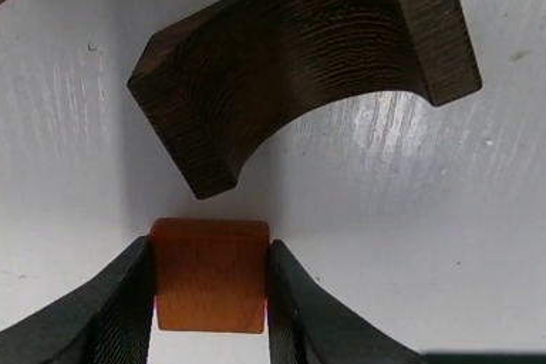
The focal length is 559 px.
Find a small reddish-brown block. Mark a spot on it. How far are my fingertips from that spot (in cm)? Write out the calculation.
Where the fingertips would meet: at (210, 250), depth: about 14.9 cm
Small reddish-brown block: at (211, 292), depth: about 14.7 cm
Forward = object depth - fingertip depth = 14.7 - 14.9 = -0.2 cm
Right of the fingertips: about 0.0 cm
Down from the fingertips: about 1.1 cm
Total distance = sqrt(forward^2 + right^2 + down^2) = sqrt((-0.2)^2 + 0.0^2 + 1.1^2) = 1.1 cm
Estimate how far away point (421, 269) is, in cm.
16.2
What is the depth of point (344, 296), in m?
0.169
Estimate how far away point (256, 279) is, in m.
0.145
